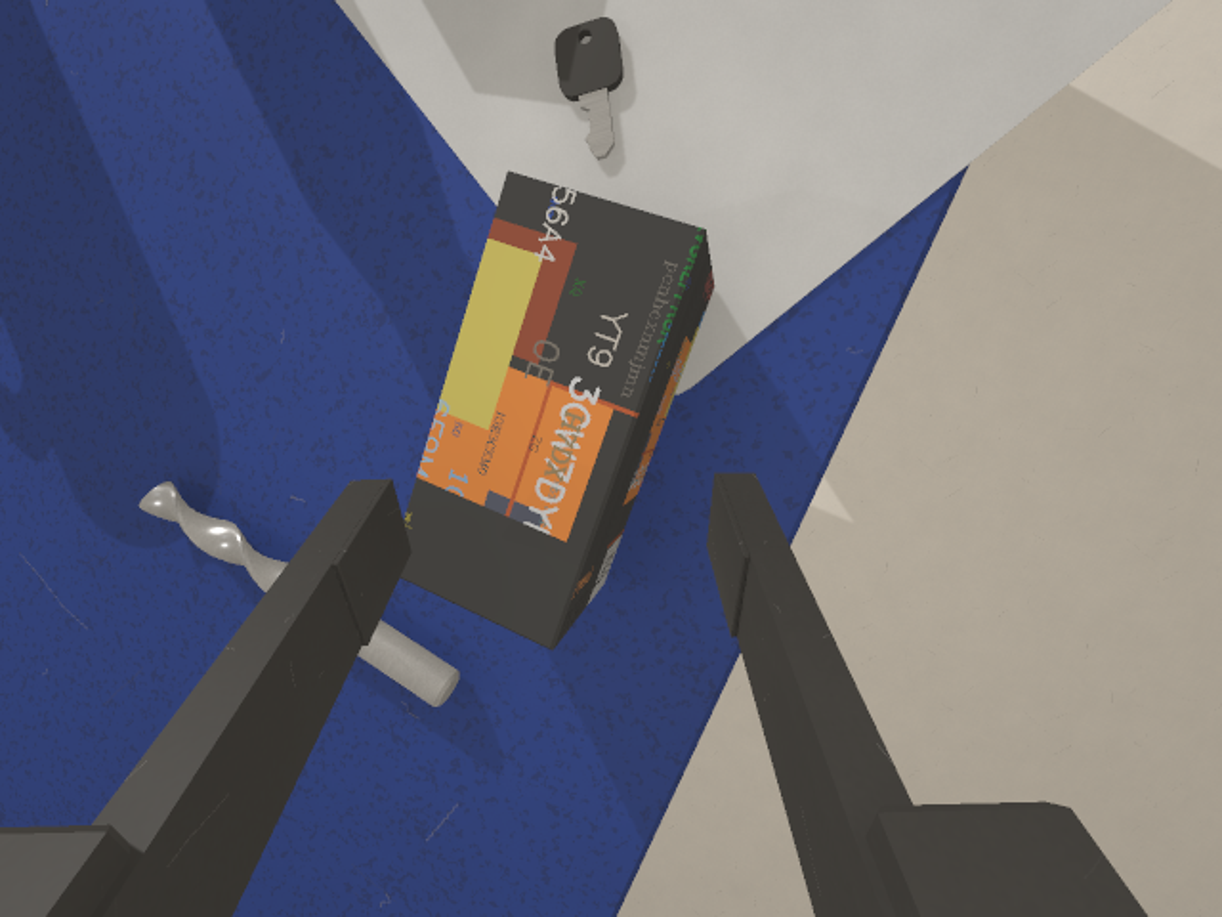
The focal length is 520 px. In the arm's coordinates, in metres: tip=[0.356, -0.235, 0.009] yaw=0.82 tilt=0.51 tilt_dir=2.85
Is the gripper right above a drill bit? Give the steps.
Drill bit: at (231, 547)
Where the gripper would land: (572, 504)
Error right in the image ~ -0.142 m
Error up in the image ~ -0.026 m
Image right, in the arm's axes = (cos(yaw), sin(yaw)) = (cos(0.82), sin(0.82)) = (0.682, 0.731)
Image up, in the arm's axes = (-sin(yaw), cos(yaw)) = (-0.731, 0.682)
Move = error right * image right + error up * image up = -0.142 * (0.682, 0.731) + (-0.026) * (-0.731, 0.682) = (-0.078, -0.122) m
Goal = tip + move = (0.356, -0.235) + (-0.078, -0.122) = (0.278, -0.357) m
Length of the move = sqrt((-0.078)**2 + (-0.122)**2) = 0.145 m
Lined up (within 0.02 m)? 0.145 >= 0.02, so no
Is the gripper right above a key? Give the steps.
Key: at (590, 75)
Where the gripper would land: (572, 504)
Error right in the image ~ -0.007 m, ignoring height (the point only appears right of the landing spot because of the viewpoint)
Error up in the image ~ 0.117 m
Image right, in the arm's axes = (cos(yaw), sin(yaw)) = (cos(0.82), sin(0.82)) = (0.682, 0.731)
Image up, in the arm's axes = (-sin(yaw), cos(yaw)) = (-0.731, 0.682)
Move = error right * image right + error up * image up = -0.007 * (0.682, 0.731) + 0.117 * (-0.731, 0.682) = (-0.090, 0.075) m
Goal = tip + move = (0.356, -0.235) + (-0.090, 0.075) = (0.266, -0.160) m
Length of the move = sqrt((-0.090)**2 + 0.075**2) = 0.117 m
Lined up (within 0.02 m)? 0.117 >= 0.02, so no
